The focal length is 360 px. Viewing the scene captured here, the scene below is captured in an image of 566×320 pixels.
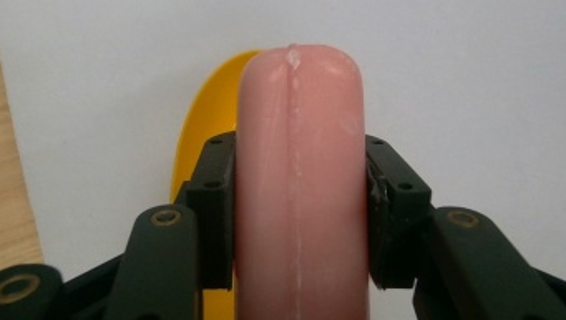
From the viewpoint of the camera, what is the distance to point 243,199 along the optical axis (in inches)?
2.97

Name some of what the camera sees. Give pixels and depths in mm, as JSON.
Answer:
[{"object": "pink sausage", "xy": [299, 188], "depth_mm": 70}]

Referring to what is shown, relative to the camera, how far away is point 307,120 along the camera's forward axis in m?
0.070

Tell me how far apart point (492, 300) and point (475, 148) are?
167 millimetres

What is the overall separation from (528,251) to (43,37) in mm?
286

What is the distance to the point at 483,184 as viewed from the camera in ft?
0.638

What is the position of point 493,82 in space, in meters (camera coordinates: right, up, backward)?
(0.121, 0.045, -0.211)

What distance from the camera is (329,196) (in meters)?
0.071

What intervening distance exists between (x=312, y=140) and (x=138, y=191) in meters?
0.139

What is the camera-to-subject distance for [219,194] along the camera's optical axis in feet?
0.241

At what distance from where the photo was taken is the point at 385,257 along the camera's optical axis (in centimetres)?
7.6

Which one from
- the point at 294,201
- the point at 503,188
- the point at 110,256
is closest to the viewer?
the point at 294,201

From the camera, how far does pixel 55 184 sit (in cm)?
18.0

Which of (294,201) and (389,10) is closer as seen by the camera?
(294,201)

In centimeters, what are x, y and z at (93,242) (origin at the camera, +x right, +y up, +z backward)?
(-9.5, -4.2, -17.4)

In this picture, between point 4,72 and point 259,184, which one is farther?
point 4,72

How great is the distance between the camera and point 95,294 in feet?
0.216
